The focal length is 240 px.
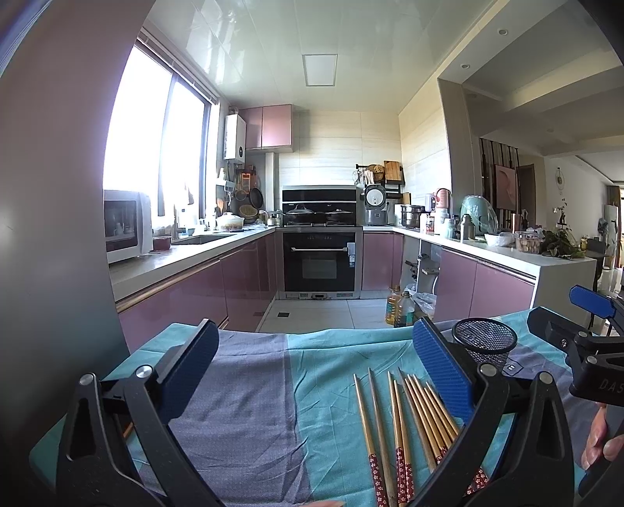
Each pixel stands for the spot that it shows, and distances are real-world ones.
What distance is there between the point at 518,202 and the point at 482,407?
4.151 m

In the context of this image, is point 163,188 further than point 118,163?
Yes

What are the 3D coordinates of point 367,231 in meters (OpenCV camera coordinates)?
(0.521, -0.208, 2.333)

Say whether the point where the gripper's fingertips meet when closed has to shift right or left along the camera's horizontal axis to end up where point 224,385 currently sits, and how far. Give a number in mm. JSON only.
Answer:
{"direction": "left", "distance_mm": 118}

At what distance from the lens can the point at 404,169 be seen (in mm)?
2652

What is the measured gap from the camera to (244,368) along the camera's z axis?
30.0cm

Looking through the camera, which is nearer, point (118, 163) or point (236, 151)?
point (118, 163)

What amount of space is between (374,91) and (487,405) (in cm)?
271.8

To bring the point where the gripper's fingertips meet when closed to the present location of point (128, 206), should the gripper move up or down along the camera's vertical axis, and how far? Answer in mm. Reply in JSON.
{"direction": "up", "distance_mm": 192}

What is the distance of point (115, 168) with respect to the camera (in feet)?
3.126

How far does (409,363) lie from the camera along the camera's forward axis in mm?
315

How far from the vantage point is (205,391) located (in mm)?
248

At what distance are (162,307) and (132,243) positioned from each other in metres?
0.273

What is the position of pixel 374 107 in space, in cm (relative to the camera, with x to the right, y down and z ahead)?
(72.2, -173.9, 244.8)

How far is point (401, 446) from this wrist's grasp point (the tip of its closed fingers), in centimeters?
18.5

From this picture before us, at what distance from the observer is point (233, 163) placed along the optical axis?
2380mm

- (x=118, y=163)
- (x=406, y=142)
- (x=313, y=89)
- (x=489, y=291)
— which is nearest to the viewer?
(x=489, y=291)

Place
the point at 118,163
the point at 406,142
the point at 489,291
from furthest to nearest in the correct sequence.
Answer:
1. the point at 406,142
2. the point at 118,163
3. the point at 489,291

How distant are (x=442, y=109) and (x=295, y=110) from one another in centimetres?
175.5

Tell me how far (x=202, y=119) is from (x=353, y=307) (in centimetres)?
241.0

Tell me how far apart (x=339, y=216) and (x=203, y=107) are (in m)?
1.844

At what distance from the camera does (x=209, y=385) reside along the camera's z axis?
0.852 feet

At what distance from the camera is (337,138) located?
8.824ft

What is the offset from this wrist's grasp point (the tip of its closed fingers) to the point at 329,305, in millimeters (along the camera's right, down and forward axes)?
(144, 483, 2188)

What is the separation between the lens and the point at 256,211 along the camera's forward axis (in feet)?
8.795

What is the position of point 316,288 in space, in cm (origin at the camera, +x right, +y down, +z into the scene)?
(2.2, 36.3, 245.7)
